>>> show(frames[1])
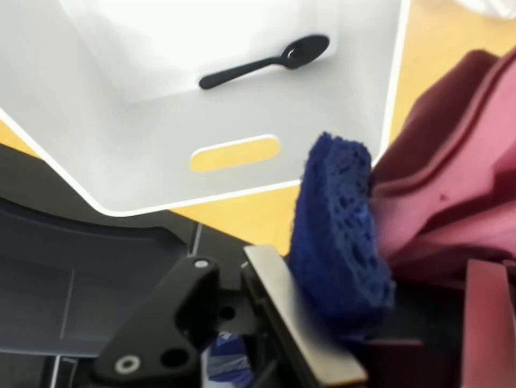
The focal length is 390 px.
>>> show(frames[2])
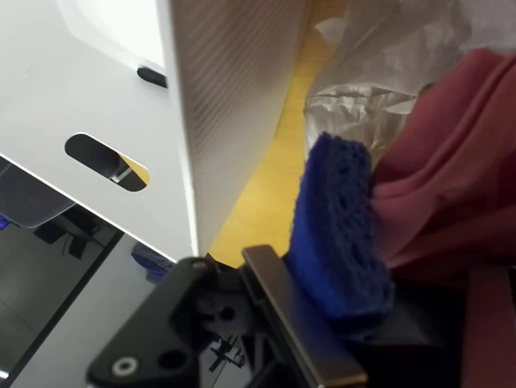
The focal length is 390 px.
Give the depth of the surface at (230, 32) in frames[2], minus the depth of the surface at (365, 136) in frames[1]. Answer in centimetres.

-25.2 centimeters

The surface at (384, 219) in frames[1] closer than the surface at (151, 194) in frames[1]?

Yes

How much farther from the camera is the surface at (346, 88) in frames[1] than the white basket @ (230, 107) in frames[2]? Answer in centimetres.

24.1 centimeters

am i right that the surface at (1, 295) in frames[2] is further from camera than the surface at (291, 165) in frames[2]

Yes

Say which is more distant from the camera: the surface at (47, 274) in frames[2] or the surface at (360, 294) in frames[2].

The surface at (47, 274) in frames[2]

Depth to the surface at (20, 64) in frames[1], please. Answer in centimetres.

31.5 centimeters

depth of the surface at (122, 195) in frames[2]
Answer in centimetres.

39.1 centimeters

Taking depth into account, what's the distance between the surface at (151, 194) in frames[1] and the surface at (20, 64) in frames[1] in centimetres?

17.2 centimeters

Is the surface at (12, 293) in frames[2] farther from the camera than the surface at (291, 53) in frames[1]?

Yes

